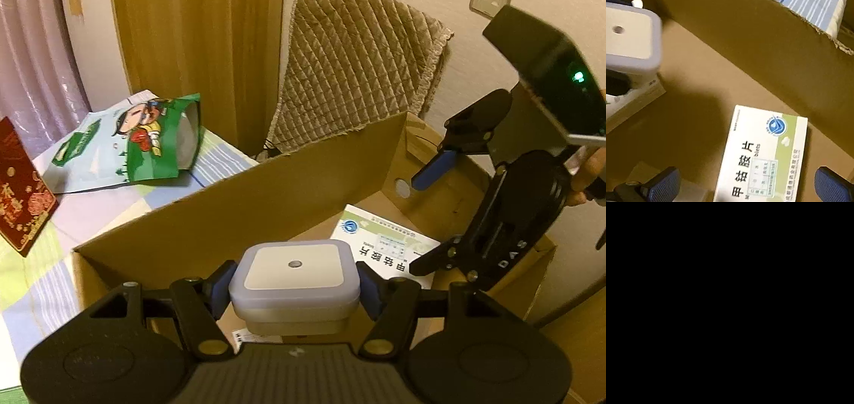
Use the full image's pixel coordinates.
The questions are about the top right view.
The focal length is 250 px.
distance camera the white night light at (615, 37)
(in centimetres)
14 cm
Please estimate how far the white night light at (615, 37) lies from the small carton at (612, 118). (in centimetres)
13 cm
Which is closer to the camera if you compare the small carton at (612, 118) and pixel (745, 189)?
Pixel (745, 189)
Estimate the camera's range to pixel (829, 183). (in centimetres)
11 cm
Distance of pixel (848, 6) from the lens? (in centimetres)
66 cm
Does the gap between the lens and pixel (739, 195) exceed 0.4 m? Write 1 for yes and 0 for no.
0
